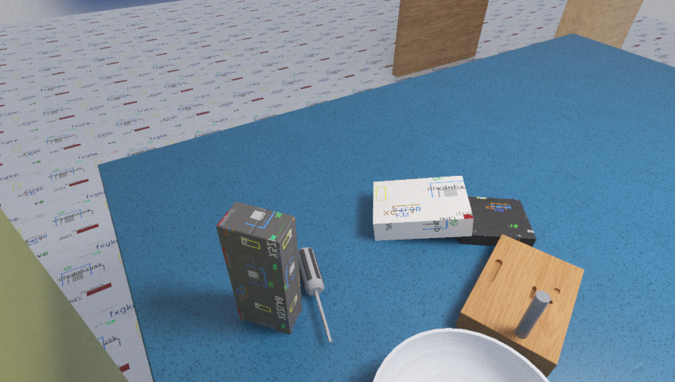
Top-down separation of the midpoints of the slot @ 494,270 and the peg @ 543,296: 76 mm
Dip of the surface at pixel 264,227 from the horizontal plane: 0 degrees
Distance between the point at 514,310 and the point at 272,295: 246 mm
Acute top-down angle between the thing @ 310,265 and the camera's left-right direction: 74 degrees
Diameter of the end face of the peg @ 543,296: 12 mm
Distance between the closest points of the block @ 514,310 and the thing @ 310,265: 132 mm
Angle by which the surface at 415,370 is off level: 46 degrees
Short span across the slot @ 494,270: 8 mm
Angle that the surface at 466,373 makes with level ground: 42 degrees
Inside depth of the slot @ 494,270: 5 mm
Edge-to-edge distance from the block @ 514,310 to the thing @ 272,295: 165 mm
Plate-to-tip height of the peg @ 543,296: 61 mm
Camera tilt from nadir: 49 degrees
